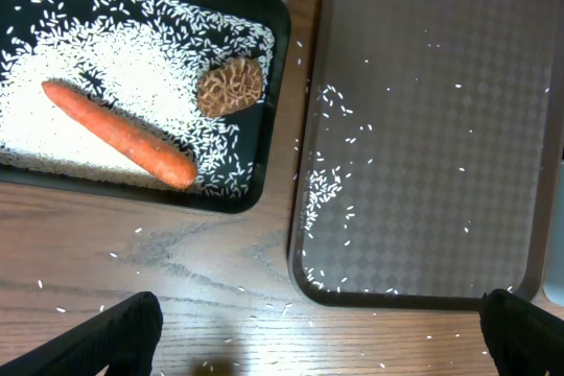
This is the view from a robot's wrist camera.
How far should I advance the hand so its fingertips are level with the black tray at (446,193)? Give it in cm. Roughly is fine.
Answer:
~26 cm
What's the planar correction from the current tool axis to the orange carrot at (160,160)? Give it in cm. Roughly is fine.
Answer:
Left by 13 cm; down by 3 cm
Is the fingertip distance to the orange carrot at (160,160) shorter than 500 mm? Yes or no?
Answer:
Yes
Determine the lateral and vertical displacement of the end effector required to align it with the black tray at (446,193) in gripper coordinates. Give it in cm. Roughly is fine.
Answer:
Right by 14 cm; down by 10 cm
